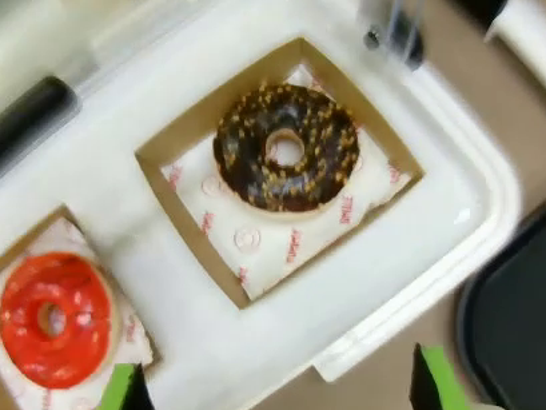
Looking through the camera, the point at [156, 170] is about 32cm away.
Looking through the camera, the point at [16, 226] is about 34cm away.
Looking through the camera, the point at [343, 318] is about 31cm away.
